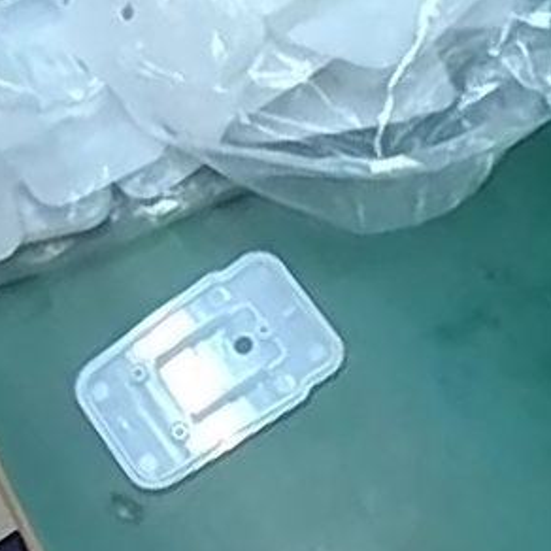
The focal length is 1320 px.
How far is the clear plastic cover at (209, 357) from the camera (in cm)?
37.6
